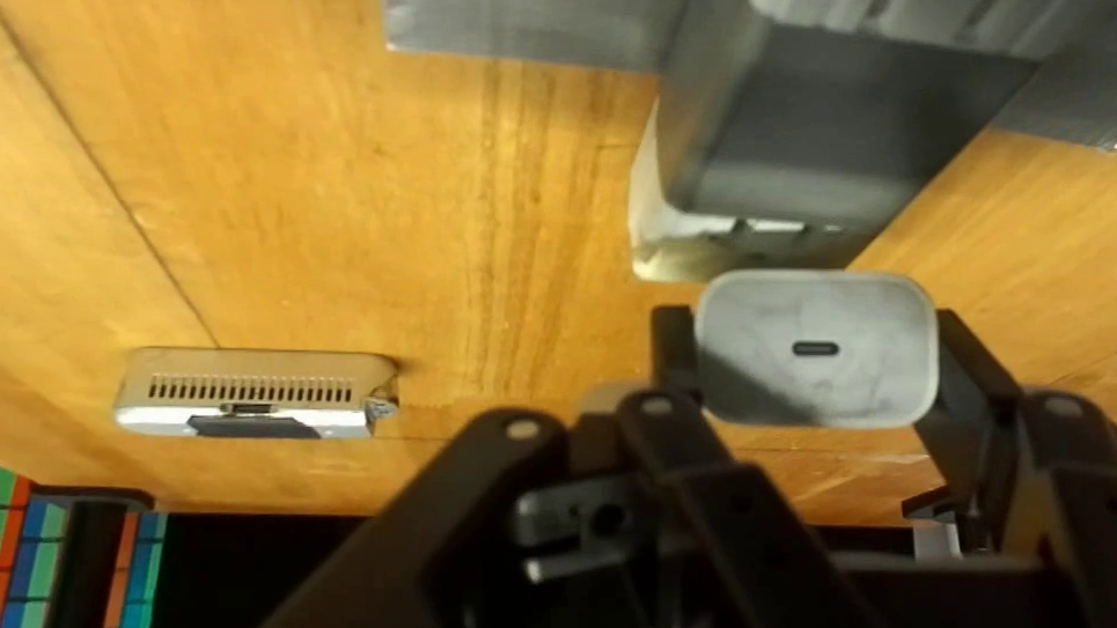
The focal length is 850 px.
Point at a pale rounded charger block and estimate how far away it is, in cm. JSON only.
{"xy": [815, 339], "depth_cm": 14.7}
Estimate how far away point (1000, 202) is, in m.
0.20
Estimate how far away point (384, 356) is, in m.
0.29
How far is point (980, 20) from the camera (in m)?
0.10
